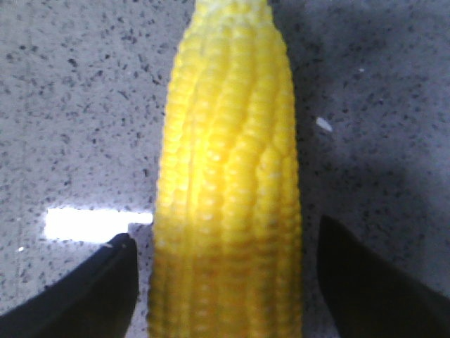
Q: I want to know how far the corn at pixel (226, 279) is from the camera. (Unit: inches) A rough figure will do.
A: 4 inches
